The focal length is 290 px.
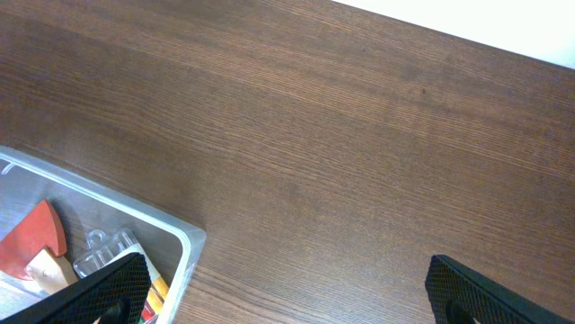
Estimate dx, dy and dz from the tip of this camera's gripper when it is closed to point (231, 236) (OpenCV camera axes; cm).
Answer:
(-6.7, 5.9, 27.1)

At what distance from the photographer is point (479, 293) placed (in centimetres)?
7.0

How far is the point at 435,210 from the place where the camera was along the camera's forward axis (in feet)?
1.200

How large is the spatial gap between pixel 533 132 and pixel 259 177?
361 millimetres

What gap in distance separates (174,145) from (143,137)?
0.044 meters

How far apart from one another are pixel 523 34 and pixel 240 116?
366 mm

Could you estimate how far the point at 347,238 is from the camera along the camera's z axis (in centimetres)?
36.3

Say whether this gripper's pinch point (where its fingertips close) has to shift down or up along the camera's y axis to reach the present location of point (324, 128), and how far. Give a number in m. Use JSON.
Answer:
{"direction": "up", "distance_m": 0.078}

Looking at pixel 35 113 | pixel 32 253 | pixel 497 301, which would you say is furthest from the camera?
pixel 35 113

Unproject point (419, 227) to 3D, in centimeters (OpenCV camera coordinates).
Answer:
(16.8, 8.3, 36.4)

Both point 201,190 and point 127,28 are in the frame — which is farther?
point 127,28

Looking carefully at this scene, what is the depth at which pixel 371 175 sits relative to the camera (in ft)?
1.222

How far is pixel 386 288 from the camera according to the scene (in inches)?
13.97

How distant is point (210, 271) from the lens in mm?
361

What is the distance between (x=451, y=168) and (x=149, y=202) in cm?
39.0

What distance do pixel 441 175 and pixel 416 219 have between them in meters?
0.065

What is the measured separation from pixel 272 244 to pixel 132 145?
22.4cm

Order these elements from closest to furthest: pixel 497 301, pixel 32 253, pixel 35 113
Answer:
pixel 497 301, pixel 32 253, pixel 35 113

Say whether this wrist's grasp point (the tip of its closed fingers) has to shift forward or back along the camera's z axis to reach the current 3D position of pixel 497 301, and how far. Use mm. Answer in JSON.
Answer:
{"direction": "back", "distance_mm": 30}

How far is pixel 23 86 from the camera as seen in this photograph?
15.58 inches

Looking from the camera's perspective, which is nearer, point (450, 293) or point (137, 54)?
point (450, 293)

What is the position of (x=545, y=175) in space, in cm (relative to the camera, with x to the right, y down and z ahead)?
(33.3, 1.9, 36.9)

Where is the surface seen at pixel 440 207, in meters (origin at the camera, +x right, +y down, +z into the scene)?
(0.197, 0.059, 0.366)

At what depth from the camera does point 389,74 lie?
1.277ft

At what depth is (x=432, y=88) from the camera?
386mm

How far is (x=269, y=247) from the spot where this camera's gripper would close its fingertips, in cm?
27.9

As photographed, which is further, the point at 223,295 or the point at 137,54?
the point at 137,54
